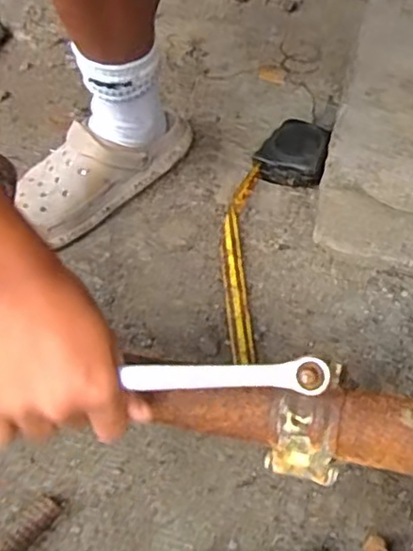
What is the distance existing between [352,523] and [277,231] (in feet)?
1.10

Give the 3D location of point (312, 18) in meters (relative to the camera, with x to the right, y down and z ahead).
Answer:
(0.173, -0.418, 0.995)

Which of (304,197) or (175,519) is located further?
(304,197)

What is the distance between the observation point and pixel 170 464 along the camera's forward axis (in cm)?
56.2

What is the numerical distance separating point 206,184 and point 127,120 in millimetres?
134

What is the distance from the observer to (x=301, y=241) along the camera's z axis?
2.319ft

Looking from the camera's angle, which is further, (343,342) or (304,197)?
(304,197)

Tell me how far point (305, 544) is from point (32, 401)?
283mm

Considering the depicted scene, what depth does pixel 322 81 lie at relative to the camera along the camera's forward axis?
882mm

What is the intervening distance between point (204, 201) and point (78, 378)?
0.44 m

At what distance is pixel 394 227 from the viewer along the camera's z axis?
25.32 inches

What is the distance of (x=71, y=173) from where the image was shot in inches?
28.61

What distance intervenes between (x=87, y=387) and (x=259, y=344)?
293 mm

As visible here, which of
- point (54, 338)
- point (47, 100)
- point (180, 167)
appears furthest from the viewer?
point (47, 100)

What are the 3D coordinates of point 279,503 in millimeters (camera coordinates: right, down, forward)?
(64, 198, 531)

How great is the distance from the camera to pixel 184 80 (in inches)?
36.10

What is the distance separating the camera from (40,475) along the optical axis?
0.57 metres

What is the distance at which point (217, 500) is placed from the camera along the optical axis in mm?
537

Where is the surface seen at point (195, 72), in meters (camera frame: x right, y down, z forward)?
(-0.016, -0.304, 0.928)

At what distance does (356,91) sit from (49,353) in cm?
47.2

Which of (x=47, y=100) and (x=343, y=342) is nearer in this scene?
(x=343, y=342)

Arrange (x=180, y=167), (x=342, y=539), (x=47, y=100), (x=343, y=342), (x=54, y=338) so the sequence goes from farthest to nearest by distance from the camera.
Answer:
(x=47, y=100)
(x=180, y=167)
(x=343, y=342)
(x=342, y=539)
(x=54, y=338)

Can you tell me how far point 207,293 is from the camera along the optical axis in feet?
2.22
